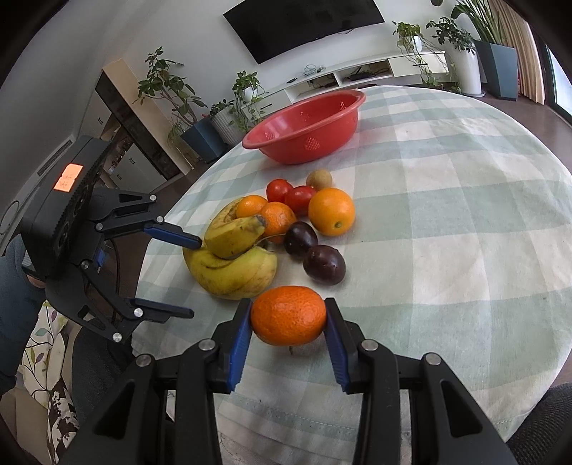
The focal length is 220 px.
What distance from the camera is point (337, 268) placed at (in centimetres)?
13.9

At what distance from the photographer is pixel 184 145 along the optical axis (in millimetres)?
2602

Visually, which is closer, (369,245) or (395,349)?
(395,349)

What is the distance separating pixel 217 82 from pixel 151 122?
1.20 meters

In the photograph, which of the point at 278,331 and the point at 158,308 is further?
the point at 158,308

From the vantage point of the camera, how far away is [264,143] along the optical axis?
0.24 meters

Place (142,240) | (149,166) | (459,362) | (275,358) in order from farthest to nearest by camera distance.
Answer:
(149,166) > (142,240) > (275,358) > (459,362)

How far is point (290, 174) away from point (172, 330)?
23.6cm

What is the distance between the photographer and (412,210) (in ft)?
0.51

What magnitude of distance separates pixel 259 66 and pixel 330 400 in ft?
8.34

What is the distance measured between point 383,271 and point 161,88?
105.98 inches

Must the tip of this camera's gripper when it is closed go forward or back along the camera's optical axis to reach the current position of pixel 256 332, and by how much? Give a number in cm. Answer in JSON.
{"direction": "back", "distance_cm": 2.5}

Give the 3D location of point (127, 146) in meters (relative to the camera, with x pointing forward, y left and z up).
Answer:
(2.794, 2.818, 1.794)

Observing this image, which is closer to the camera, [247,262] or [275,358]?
[275,358]

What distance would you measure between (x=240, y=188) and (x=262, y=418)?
0.30 m

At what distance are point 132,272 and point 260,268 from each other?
2256 millimetres

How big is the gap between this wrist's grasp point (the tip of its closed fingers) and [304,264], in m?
0.04

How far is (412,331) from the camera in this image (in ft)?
0.33

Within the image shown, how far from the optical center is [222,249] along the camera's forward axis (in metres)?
0.16

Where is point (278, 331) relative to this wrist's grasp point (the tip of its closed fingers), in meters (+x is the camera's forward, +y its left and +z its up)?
(-0.032, 0.005, -0.002)

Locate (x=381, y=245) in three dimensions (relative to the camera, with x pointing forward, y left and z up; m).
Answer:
(0.150, -0.070, 0.002)

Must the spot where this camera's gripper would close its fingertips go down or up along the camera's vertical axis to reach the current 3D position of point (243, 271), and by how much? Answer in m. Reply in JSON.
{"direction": "up", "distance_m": 0.020}

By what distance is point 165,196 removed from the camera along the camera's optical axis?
8.927 feet

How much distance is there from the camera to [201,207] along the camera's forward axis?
1.154 feet

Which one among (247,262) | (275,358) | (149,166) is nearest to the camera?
(275,358)

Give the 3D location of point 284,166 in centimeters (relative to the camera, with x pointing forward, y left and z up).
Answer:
(30.4, 0.4, 12.0)

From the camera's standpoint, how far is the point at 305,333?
0.10m
